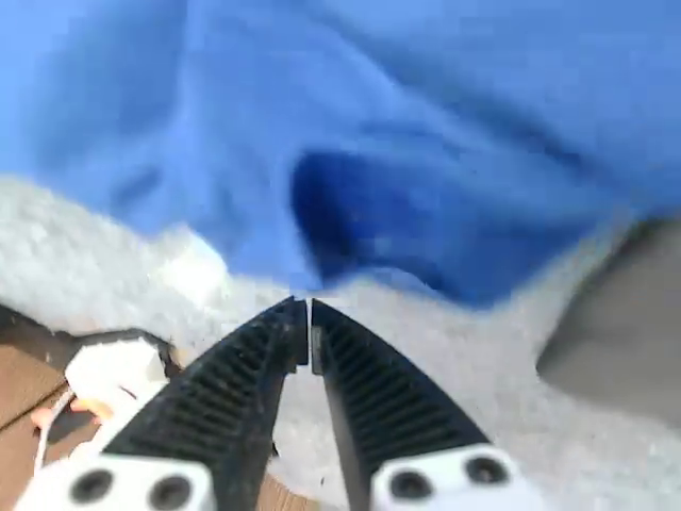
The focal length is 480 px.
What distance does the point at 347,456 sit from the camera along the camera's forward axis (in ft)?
0.306

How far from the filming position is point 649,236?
0.131 m

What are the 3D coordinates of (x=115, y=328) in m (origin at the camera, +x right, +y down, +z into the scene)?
(-0.109, 0.039, 0.241)

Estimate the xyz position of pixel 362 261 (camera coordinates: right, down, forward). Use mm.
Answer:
(9, 4, 159)

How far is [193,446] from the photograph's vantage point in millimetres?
84

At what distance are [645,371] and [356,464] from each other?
10.7 centimetres

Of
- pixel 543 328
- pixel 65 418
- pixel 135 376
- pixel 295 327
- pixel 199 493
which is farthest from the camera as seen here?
pixel 65 418

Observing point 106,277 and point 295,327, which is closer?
point 295,327

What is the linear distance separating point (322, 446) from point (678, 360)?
0.612 ft

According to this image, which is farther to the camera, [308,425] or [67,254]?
[308,425]

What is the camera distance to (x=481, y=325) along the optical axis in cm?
17.8

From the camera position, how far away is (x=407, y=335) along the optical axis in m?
0.192

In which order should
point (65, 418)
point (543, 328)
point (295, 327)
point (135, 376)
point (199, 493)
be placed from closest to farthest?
point (199, 493) < point (295, 327) < point (543, 328) < point (135, 376) < point (65, 418)

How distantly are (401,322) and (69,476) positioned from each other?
131 millimetres

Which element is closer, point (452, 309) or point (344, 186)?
point (344, 186)

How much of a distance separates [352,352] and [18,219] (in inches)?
6.50

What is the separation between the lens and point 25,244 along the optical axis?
21.1 cm

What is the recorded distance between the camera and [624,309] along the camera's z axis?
13.7 cm

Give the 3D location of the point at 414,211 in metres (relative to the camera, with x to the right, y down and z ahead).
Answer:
(0.024, -0.011, 0.142)

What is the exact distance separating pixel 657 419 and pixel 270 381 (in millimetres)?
134

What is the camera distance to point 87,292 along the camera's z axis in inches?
8.86

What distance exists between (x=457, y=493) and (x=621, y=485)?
210mm

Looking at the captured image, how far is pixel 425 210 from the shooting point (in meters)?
0.141
